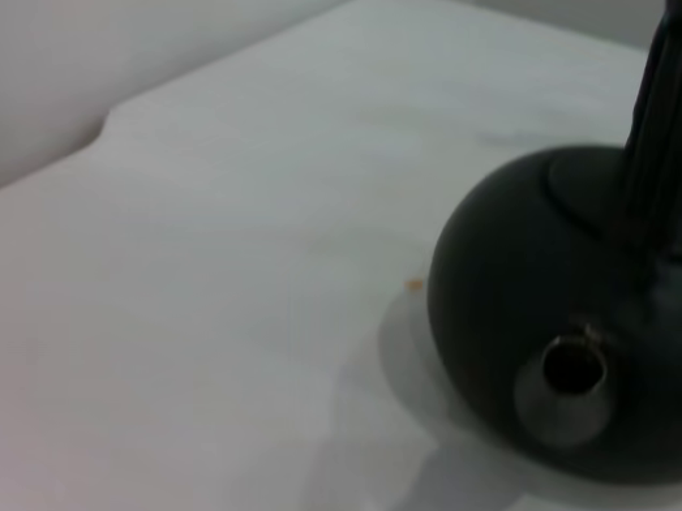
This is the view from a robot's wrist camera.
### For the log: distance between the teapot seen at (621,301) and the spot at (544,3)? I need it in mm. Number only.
671

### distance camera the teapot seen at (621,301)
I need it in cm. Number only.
22.4

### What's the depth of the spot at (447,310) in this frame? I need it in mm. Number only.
268

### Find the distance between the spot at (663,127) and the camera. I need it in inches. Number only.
8.6

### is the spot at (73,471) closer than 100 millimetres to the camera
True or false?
false

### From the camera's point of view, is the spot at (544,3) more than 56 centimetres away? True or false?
true

